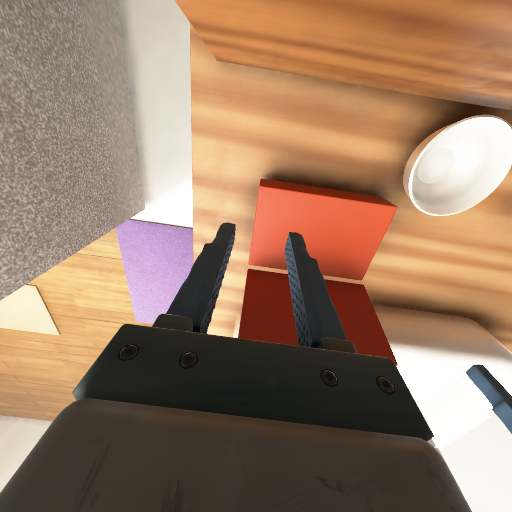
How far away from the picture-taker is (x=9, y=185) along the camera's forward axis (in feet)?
1.713

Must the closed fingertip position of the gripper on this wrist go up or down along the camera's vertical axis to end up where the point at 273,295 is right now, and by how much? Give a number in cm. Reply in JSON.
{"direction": "down", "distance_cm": 6.8}

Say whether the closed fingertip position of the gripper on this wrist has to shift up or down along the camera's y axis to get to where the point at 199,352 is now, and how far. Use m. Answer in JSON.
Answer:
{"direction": "down", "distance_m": 0.041}

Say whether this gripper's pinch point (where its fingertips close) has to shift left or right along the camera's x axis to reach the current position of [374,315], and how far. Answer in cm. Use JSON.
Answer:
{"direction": "right", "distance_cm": 15.3}

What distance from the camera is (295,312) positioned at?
108mm

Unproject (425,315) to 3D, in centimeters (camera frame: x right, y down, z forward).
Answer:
(32.5, 11.4, 40.6)

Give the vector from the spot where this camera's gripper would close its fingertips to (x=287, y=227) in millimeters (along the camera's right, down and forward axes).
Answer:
(39, -24, 123)

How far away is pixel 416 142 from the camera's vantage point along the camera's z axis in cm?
27.6

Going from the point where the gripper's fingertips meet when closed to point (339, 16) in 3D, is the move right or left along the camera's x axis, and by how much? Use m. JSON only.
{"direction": "right", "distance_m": 0.044}

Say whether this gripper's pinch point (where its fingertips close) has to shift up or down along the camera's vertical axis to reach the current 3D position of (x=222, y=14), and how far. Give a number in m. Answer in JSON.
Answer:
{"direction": "up", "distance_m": 0.144}

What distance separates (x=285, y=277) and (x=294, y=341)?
9.9 centimetres

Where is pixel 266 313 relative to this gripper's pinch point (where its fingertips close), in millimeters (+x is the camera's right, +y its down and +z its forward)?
(9, 86, 94)

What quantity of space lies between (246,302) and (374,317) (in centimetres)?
17.0

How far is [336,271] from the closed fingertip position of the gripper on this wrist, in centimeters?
20.0

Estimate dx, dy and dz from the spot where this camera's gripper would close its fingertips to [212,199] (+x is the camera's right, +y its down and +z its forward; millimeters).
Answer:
(-71, -72, 159)

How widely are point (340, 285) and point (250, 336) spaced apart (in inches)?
6.33

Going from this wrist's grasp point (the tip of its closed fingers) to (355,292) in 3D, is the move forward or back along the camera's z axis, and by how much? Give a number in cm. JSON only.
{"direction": "forward", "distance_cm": 14.1}

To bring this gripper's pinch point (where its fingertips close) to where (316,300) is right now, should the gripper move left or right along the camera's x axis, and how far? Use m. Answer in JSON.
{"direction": "right", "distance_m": 0.024}

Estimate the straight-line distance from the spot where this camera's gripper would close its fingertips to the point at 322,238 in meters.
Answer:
0.157

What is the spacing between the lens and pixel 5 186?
20.24 inches
